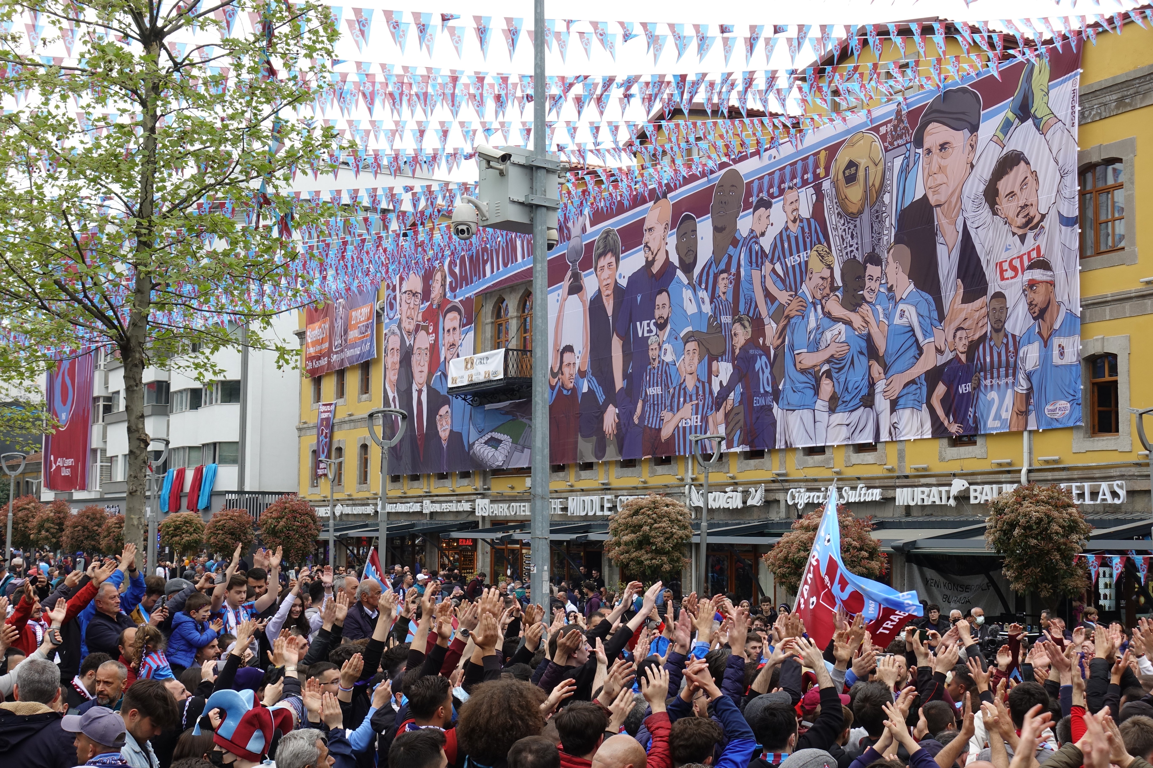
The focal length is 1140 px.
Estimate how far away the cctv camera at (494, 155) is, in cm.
1099.2
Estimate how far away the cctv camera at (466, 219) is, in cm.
1119.5
